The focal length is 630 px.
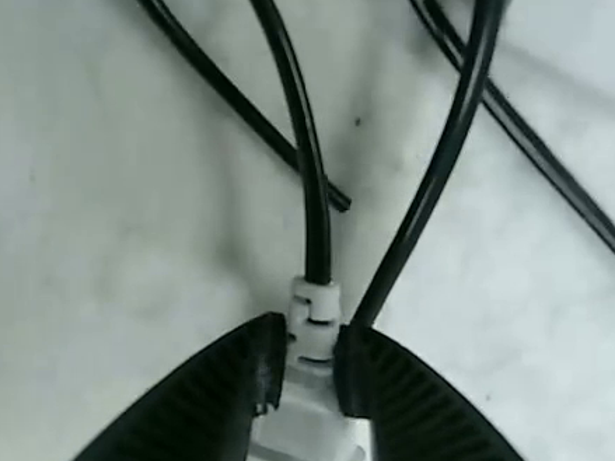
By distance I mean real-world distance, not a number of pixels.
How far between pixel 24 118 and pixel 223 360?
0.060 meters

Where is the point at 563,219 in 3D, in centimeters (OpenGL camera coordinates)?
(5.5, 0.2, -13.6)

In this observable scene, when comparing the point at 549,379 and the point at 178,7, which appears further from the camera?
the point at 549,379

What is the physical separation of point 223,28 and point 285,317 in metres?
0.058

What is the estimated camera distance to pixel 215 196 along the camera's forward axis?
0.130m

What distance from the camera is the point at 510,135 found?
0.130 metres

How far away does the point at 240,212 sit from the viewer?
0.131 metres

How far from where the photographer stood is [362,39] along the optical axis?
124 mm

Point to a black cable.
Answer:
(287, 74)

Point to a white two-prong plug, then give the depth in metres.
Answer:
(303, 436), 0.125 metres

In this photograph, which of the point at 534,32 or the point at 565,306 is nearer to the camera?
the point at 534,32

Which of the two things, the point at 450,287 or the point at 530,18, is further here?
the point at 450,287

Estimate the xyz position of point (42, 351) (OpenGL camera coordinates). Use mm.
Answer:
(-56, -25, -135)

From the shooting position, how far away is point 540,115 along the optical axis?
0.130 meters

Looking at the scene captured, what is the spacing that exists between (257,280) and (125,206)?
1.21 inches

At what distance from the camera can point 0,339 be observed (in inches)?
5.27

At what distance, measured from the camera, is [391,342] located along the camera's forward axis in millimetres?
121

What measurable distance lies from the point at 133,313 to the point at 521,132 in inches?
3.48

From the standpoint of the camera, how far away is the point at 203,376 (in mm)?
110
